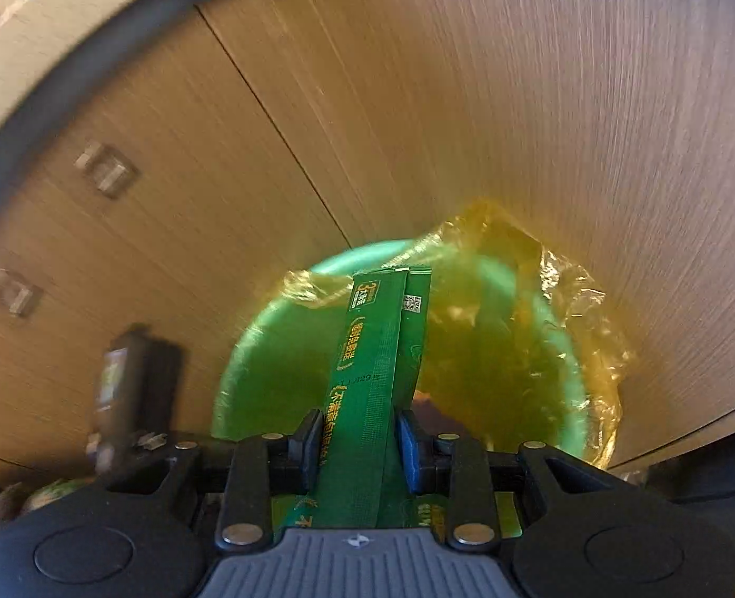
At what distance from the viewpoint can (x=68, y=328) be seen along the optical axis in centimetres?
24.5

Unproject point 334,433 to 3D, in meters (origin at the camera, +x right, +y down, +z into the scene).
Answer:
(-0.011, 0.043, 0.119)

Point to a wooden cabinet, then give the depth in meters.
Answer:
(513,127), 0.197 meters

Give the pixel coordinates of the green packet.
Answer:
(376, 359)

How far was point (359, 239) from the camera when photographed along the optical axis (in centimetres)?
42.2

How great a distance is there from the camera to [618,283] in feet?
0.722

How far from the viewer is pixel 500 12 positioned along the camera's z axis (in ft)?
0.447

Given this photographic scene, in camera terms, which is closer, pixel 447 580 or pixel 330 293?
pixel 447 580

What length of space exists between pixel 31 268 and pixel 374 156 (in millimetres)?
292

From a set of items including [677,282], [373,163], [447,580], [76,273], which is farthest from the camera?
[373,163]

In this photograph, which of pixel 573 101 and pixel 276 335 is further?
pixel 276 335

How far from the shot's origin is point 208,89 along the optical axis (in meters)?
0.240

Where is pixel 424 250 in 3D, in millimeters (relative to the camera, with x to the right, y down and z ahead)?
(46, -40, 316)

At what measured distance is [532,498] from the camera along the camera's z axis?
0.224 ft

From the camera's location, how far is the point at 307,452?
98mm

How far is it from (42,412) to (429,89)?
404 mm

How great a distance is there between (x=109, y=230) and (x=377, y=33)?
0.749 ft

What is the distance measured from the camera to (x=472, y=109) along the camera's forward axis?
0.209m

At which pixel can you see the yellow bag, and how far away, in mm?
[581, 306], 212 mm

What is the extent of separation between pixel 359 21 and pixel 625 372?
0.285 metres
